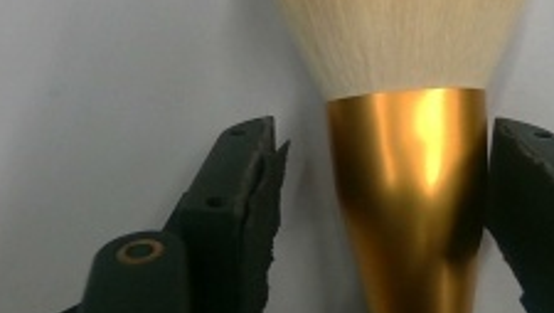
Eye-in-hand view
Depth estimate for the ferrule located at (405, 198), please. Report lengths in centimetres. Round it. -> 9
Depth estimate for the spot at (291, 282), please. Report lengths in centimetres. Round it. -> 12
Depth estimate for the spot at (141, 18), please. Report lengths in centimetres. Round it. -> 12
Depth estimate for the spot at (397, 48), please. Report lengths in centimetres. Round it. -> 9
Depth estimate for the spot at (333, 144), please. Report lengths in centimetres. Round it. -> 10
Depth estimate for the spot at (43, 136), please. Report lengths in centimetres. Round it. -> 12
